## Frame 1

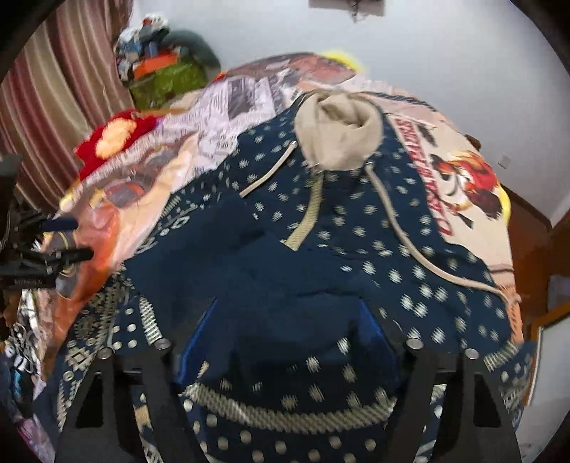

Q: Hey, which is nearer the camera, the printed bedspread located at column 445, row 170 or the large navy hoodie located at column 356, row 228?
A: The large navy hoodie
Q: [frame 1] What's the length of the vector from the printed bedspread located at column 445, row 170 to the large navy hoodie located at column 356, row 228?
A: 22.1 cm
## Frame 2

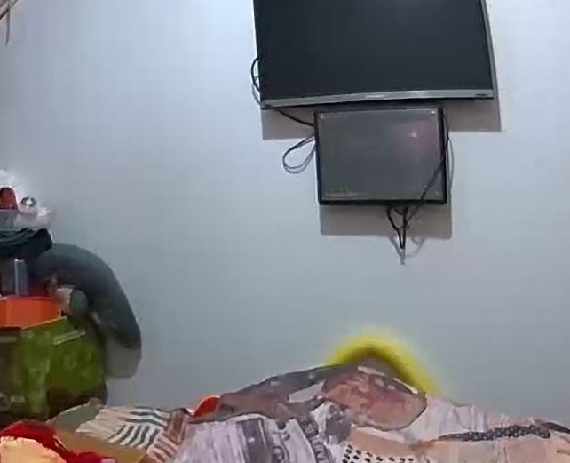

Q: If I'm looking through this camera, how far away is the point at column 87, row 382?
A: 180.9 cm
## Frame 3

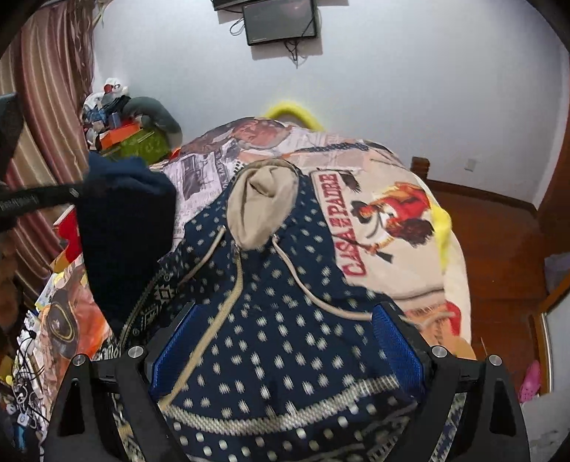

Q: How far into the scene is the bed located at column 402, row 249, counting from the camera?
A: 32.2 cm
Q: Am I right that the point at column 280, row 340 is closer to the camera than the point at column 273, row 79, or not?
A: Yes
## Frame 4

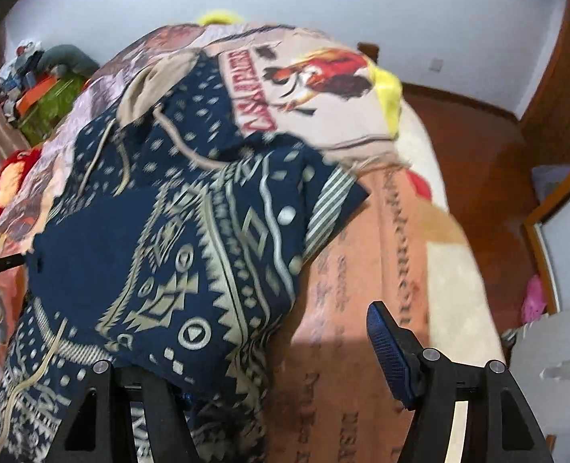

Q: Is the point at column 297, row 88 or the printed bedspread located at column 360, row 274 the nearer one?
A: The printed bedspread located at column 360, row 274
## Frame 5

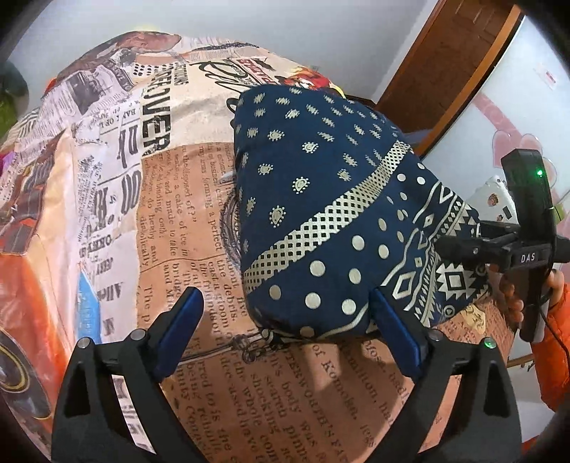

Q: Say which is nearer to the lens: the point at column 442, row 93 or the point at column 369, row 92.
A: The point at column 442, row 93
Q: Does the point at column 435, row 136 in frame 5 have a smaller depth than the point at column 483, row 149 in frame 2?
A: Yes
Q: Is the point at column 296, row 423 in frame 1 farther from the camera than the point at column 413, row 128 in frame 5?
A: No
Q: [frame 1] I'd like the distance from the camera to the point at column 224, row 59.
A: 112.3 cm
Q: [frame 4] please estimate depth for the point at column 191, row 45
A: 43.7 cm
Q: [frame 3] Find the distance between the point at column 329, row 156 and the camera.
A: 54.4 cm
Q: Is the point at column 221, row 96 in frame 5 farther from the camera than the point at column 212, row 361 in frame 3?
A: Yes
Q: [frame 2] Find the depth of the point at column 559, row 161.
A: 151.5 cm
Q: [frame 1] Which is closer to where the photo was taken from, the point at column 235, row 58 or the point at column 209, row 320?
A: The point at column 209, row 320
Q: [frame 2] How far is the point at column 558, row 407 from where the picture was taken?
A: 153.4 cm
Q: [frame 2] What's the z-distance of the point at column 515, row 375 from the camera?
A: 157.5 cm
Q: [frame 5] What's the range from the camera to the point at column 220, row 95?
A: 26.3 cm
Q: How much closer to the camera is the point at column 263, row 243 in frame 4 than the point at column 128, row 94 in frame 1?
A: 90.3 cm
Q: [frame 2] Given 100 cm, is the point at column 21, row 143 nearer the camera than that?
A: No
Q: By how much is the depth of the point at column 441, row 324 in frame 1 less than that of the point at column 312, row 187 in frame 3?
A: 29.4 cm
